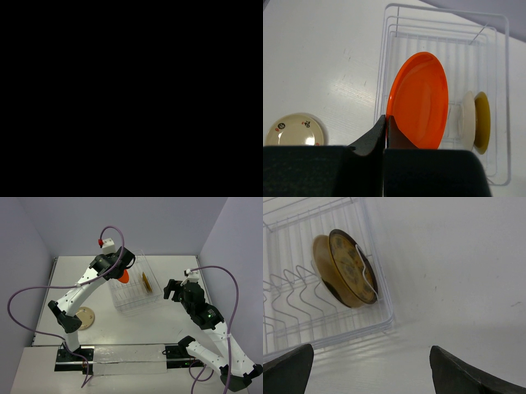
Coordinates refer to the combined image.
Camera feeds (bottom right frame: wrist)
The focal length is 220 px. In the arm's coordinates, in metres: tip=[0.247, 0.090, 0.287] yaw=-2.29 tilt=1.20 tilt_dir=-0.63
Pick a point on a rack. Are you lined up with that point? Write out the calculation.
Rack: pixel (307, 292)
Going straight down, the gripper lands at: (410, 378)
Offset right in the picture ≈ -0.224 m
Offset up in the picture ≈ 0.193 m
Picture right, in the arm's axes = (cos(yaw), sin(yaw)) = (cos(-2.29), sin(-2.29)) = (-0.659, -0.752)
Picture up, in the arm's axes = (-sin(yaw), cos(yaw)) = (0.752, -0.659)
Move = offset right × picture right + offset up × picture up = -0.224 × (-0.659, -0.752) + 0.193 × (0.752, -0.659) = (0.293, 0.041) m
Target = tip + move = (0.247, 0.090) + (0.293, 0.041) = (0.540, 0.131) m
Distance to move = √(0.293² + 0.041²) = 0.296 m
Lined up (within 0.02 m)? 0.296 ≥ 0.02, so no
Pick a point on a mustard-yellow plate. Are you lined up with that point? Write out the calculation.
Mustard-yellow plate: pixel (351, 267)
Going straight down, the gripper lands at: (410, 378)
Offset right in the picture ≈ -0.091 m
Offset up in the picture ≈ 0.197 m
Picture right, in the arm's axes = (cos(yaw), sin(yaw)) = (cos(-2.29), sin(-2.29)) = (-0.659, -0.752)
Picture up, in the arm's axes = (-sin(yaw), cos(yaw)) = (0.752, -0.659)
Move = offset right × picture right + offset up × picture up = -0.091 × (-0.659, -0.752) + 0.197 × (0.752, -0.659) = (0.208, -0.061) m
Target = tip + move = (0.247, 0.090) + (0.208, -0.061) = (0.455, 0.029) m
Distance to move = √(0.208² + (-0.061)²) = 0.217 m
Lined up (within 0.02 m)? 0.217 ≥ 0.02, so no
